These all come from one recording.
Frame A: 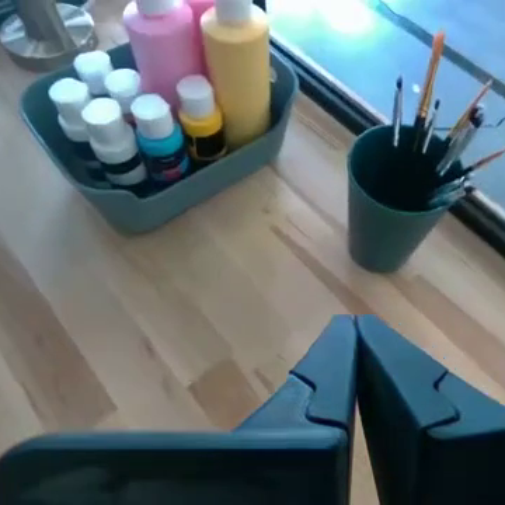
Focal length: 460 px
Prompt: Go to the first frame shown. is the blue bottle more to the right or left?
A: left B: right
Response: A: left

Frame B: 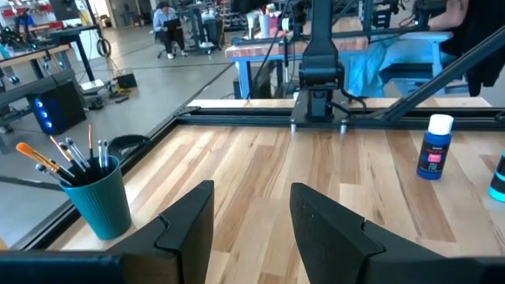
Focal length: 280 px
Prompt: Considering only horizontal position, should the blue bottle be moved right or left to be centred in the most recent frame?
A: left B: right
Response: A: left

